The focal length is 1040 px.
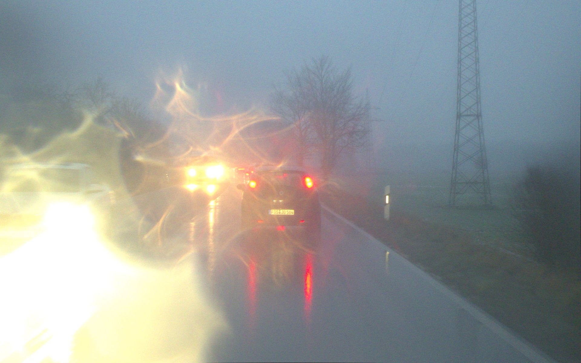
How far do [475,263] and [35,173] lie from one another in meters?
7.11

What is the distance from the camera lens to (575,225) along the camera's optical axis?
19.6 meters

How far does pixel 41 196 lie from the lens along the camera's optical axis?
1677cm

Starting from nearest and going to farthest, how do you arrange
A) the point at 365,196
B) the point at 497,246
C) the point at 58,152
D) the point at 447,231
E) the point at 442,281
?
1. the point at 442,281
2. the point at 58,152
3. the point at 497,246
4. the point at 447,231
5. the point at 365,196

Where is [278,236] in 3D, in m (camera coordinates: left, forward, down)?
(0.20, 20.50, 1.15)

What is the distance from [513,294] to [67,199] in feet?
26.7

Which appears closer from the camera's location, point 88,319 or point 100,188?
point 88,319

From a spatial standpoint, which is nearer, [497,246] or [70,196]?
[70,196]

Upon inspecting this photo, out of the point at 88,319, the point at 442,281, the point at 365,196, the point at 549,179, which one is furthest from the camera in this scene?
the point at 365,196

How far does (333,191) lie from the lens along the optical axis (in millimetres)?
20612

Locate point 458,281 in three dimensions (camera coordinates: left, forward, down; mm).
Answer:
(-2199, 13446, 1336)

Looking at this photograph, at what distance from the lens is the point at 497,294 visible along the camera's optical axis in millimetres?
11935

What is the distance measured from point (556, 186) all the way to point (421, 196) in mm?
4840

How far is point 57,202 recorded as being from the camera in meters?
16.8

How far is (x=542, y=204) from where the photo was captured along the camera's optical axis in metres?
21.9

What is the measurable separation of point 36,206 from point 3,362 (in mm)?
8943

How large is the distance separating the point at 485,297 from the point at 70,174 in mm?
7728

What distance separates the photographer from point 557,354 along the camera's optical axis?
864 centimetres

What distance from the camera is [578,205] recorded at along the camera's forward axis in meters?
20.8

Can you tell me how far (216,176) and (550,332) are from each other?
68102 mm

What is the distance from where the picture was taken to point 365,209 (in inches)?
978

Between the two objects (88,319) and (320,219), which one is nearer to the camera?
(88,319)

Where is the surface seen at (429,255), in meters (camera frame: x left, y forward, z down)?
(-2.20, 16.23, 1.21)
